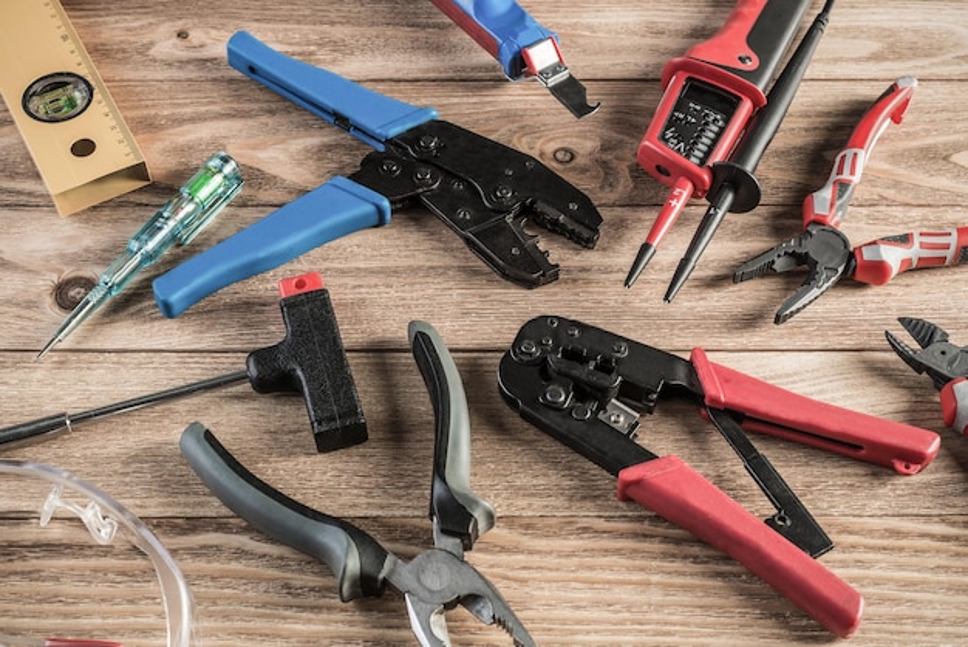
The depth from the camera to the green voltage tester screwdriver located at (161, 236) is 92.3 centimetres.
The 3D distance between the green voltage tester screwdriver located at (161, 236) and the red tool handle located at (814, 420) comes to 32.4 centimetres.
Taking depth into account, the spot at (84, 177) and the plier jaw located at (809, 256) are 35.9 centimetres apart.
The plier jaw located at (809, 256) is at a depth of 92.0 centimetres.
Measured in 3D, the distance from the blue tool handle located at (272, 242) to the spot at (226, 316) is 4.2 centimetres.
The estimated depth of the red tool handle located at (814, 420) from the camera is 85.1 centimetres.
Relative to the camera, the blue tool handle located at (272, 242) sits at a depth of 91.7 centimetres.
